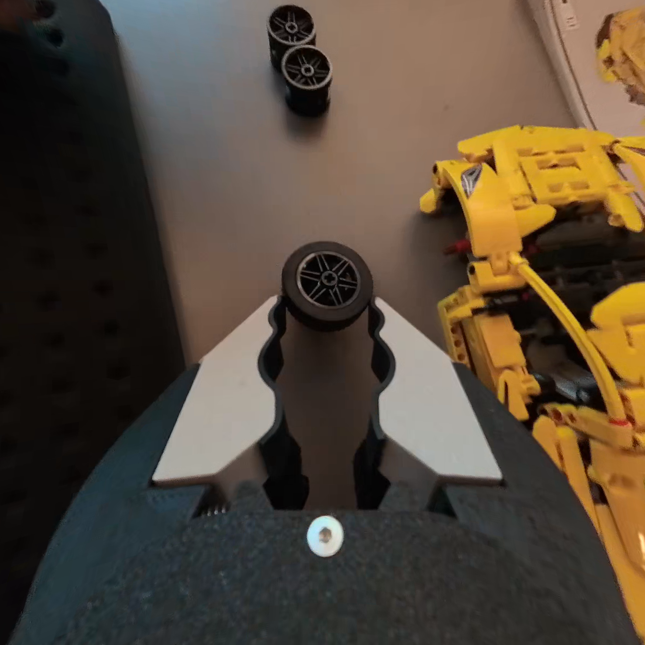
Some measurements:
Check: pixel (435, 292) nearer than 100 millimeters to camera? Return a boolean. false
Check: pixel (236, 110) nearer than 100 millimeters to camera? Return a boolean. false
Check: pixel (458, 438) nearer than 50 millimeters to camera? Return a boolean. false
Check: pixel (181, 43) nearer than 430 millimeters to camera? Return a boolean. true
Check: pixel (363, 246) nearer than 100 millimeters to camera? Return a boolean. false
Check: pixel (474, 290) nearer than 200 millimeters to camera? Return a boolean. true
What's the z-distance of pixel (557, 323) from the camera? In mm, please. 144 millimeters
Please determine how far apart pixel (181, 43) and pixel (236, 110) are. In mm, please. 60 millimeters
